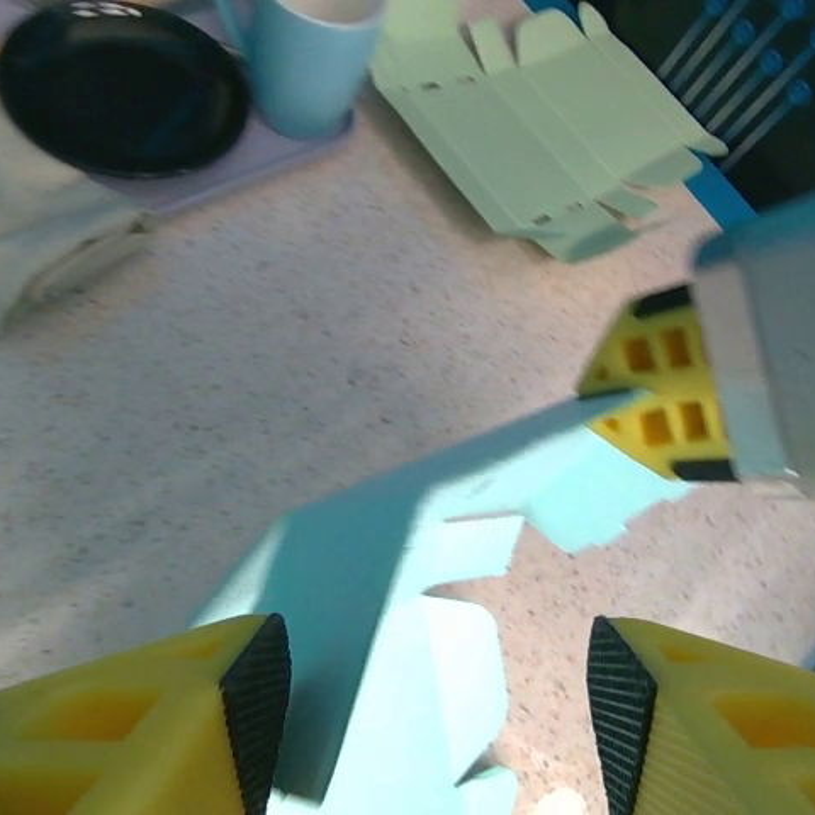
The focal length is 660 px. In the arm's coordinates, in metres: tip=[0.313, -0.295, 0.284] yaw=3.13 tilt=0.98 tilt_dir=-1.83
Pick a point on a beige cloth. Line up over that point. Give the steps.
Beige cloth: pixel (5, 228)
Spot straight below the gripper: (247, 709)
Gap right in the image ≈ -0.157 m
Gap up in the image ≈ 0.220 m
Image right, in the arm's axes = (cos(yaw), sin(yaw)) = (cos(3.13), sin(3.13)) = (-1.000, 0.012)
Image up, in the arm's axes = (-sin(yaw), cos(yaw)) = (-0.012, -1.000)
Move = gap right × image right + gap up × image up = -0.157 × (-1.000, 0.012) + 0.220 × (-0.012, -1.000) = (0.154, -0.222) m
Target = tip + move = (0.313, -0.295) + (0.154, -0.222) = (0.467, -0.517) m
Length of the move = √(0.154² + (-0.222)²) = 0.270 m
Lined up before moving (within 0.02 m)? 0.270 ≥ 0.02, so no
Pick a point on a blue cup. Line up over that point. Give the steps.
Blue cup: pixel (311, 50)
Spot straight below the gripper: (247, 709)
Gap right in the image ≈ -0.020 m, ignoring height (the point only appears right of the landing spot because of the viewpoint)
Gap up in the image ≈ 0.357 m
Image right, in the arm's axes = (cos(yaw), sin(yaw)) = (cos(3.13), sin(3.13)) = (-1.000, 0.012)
Image up, in the arm's axes = (-sin(yaw), cos(yaw)) = (-0.012, -1.000)
Move = gap right × image right + gap up × image up = -0.020 × (-1.000, 0.012) + 0.357 × (-0.012, -1.000) = (0.016, -0.357) m
Target = tip + move = (0.313, -0.295) + (0.016, -0.357) = (0.329, -0.652) m
Length of the move = √(0.016² + (-0.357)²) = 0.357 m
Lined up before moving (within 0.02 m)? 0.357 ≥ 0.02, so no
